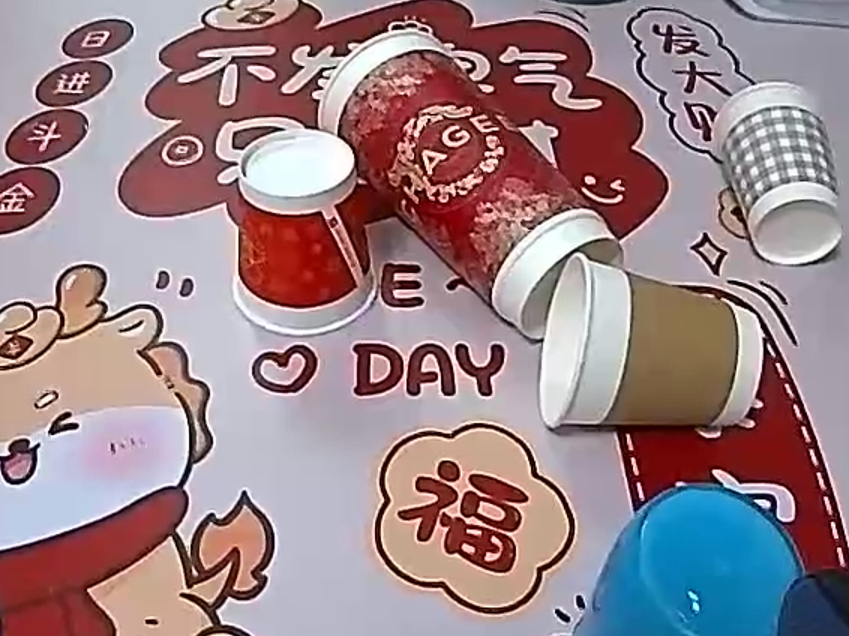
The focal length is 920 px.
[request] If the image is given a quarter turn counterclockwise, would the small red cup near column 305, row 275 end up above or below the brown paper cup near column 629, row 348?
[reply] below
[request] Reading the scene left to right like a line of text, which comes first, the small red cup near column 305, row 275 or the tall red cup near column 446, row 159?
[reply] the small red cup
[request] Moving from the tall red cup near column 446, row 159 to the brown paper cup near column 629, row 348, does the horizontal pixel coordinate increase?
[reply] yes
